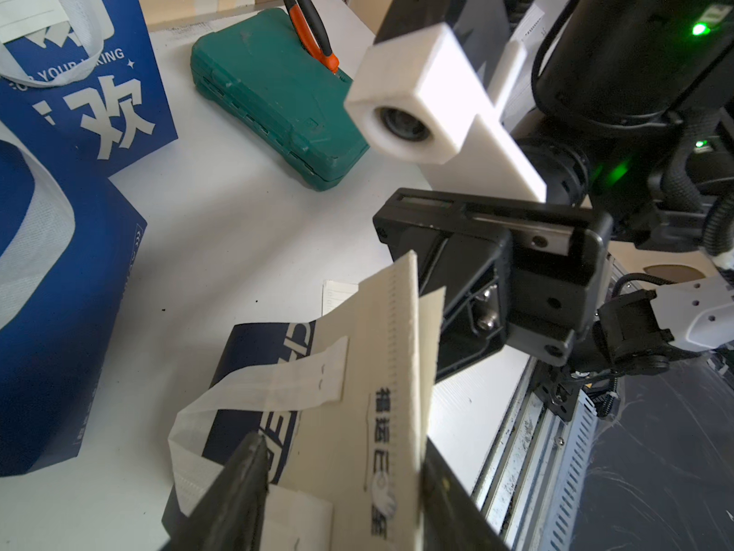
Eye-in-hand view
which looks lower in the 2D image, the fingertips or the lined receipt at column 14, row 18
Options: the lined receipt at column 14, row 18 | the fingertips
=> the fingertips
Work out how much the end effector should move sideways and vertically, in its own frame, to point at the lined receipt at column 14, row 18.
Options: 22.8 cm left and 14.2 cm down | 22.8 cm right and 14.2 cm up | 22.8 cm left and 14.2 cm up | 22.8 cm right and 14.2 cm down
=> 22.8 cm left and 14.2 cm up
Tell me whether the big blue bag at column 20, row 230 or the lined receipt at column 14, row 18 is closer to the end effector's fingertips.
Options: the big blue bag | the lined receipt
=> the big blue bag
